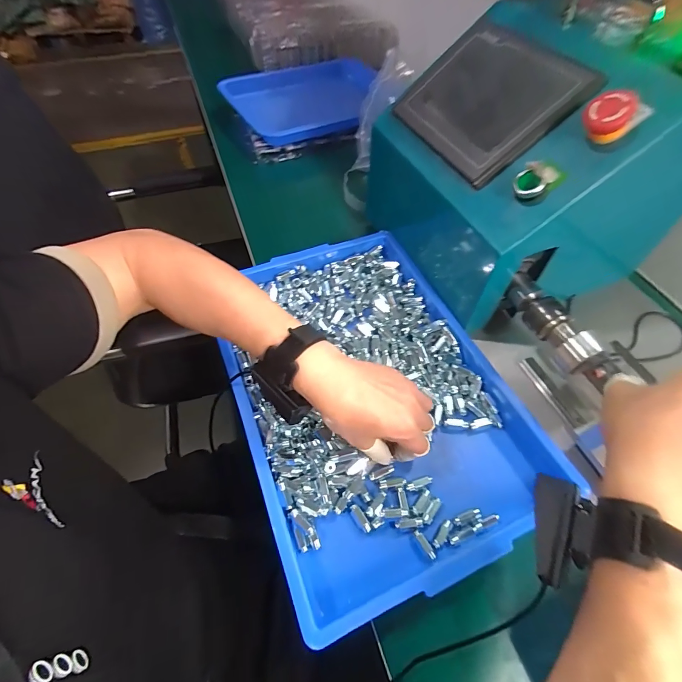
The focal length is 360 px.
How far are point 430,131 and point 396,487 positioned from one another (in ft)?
1.381

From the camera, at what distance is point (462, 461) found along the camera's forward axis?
1.316 feet

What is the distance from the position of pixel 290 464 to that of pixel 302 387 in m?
0.107

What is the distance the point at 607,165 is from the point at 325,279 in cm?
34.4

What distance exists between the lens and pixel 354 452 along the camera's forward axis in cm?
38.7

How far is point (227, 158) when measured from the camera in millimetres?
918

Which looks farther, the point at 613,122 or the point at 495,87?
the point at 495,87

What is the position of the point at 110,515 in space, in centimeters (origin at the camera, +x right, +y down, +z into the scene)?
(-18.8, 14.2, 29.7)

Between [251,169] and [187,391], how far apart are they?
0.576m

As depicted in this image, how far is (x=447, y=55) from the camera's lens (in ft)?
1.523

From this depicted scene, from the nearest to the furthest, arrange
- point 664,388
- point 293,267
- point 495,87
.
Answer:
1. point 664,388
2. point 495,87
3. point 293,267

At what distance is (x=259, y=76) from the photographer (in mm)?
880

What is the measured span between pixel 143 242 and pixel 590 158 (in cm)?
43.2

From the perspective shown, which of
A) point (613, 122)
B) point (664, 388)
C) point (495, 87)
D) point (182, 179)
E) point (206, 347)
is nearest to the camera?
point (664, 388)

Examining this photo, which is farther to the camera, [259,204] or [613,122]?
[259,204]

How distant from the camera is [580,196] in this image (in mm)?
332

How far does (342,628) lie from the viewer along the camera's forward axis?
28.3cm

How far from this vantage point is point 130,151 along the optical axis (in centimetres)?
218.2

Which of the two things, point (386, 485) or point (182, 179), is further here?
point (182, 179)

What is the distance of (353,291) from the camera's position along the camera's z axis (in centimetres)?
53.1

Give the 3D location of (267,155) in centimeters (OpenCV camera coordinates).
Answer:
(-15.6, -39.1, 76.9)

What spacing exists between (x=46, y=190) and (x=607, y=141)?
0.879 m

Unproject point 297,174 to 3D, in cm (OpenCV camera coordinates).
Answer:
(-10.3, -39.6, 86.8)
